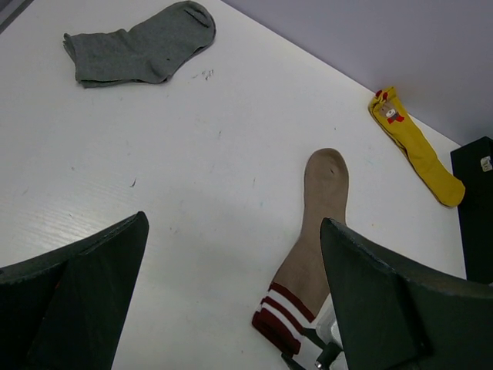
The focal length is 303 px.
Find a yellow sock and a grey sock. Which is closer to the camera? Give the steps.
Yellow sock: at (416, 142), depth ≈ 60.7 cm
Grey sock: at (142, 46), depth ≈ 43.4 cm
Compare the depths: 43.4 < 60.7
Closer: grey sock
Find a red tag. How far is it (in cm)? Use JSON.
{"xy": [400, 119], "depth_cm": 61.4}
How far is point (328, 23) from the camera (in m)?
0.529
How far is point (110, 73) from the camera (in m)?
0.399
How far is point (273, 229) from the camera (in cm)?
42.8
